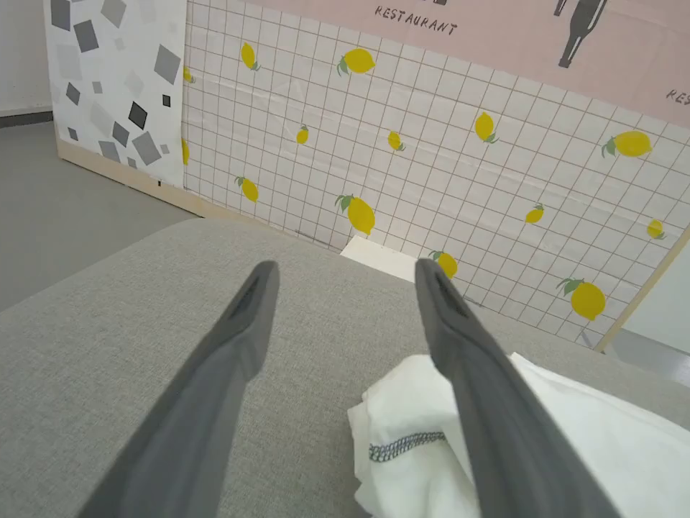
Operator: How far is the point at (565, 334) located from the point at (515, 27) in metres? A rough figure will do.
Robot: about 0.72 m
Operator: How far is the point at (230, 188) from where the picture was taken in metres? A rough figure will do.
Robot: about 1.04 m
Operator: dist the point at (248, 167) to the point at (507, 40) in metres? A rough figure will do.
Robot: about 0.69 m
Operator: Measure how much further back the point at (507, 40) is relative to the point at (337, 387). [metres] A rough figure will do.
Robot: about 0.41 m
